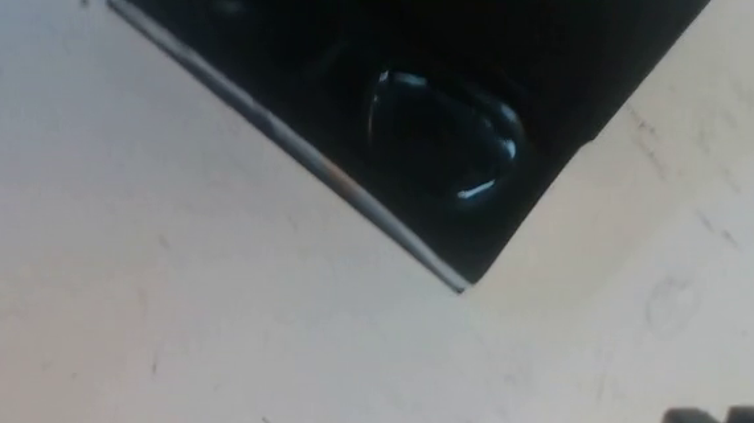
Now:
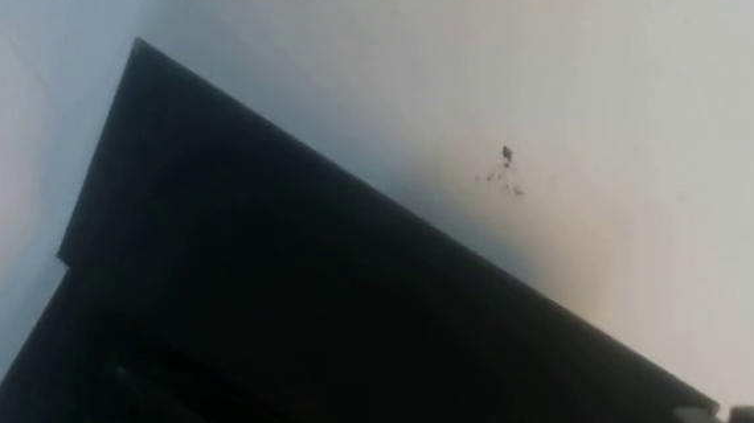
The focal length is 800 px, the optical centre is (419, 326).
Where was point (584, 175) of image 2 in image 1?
out of view
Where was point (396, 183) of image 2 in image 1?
out of view
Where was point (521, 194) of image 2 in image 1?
out of view
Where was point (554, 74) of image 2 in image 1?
out of view
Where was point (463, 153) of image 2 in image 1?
out of view
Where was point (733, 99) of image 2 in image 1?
out of view
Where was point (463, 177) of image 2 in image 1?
out of view
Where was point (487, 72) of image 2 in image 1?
out of view
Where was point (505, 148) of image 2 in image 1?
out of view
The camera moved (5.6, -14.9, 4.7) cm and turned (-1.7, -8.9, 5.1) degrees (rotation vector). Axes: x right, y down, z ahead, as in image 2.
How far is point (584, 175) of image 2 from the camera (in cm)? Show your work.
Match in image 1: out of view, so can't triangulate
Depth by eye ≈ 25.6 cm
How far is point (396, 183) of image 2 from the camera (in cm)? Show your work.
Match in image 1: out of view, so can't triangulate
Depth by eye ≈ 25.9 cm
